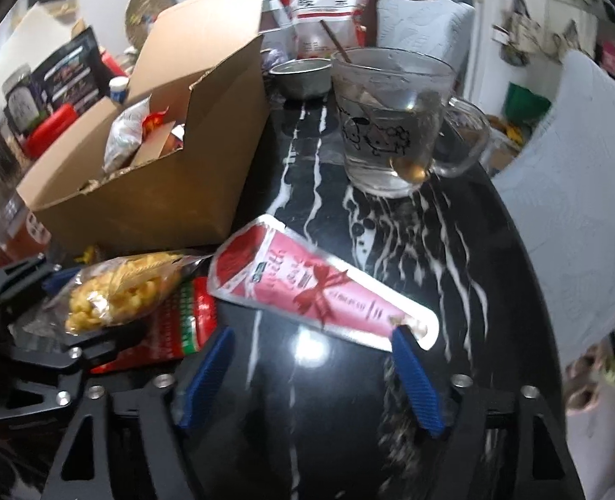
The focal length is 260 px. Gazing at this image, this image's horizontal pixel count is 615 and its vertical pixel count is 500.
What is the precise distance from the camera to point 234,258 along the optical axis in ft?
0.59

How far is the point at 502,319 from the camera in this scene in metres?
0.13

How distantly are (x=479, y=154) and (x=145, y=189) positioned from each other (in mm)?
232

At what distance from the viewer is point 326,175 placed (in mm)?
233

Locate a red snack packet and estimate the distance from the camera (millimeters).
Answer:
(179, 323), 152 millimeters

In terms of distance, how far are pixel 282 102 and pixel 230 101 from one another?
0.20 meters

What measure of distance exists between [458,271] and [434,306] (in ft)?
0.11

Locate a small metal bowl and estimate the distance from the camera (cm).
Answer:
(301, 77), 30.1 cm

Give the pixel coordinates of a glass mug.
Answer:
(390, 121)

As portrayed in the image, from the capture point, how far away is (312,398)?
0.13 m

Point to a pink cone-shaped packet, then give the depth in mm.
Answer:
(318, 294), 153 mm

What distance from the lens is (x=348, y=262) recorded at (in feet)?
0.57

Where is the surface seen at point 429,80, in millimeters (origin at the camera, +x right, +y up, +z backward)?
(70, 99, -115)

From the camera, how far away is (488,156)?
3.666 ft

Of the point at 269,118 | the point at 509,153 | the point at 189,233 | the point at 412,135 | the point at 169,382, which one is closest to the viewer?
the point at 169,382

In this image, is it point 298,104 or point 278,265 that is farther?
point 298,104

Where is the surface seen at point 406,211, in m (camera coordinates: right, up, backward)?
(0.079, 0.031, -0.196)

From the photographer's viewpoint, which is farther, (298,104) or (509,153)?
(509,153)

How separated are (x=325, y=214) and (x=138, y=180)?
0.14 meters

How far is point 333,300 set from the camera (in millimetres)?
151

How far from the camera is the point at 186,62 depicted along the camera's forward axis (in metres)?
0.27
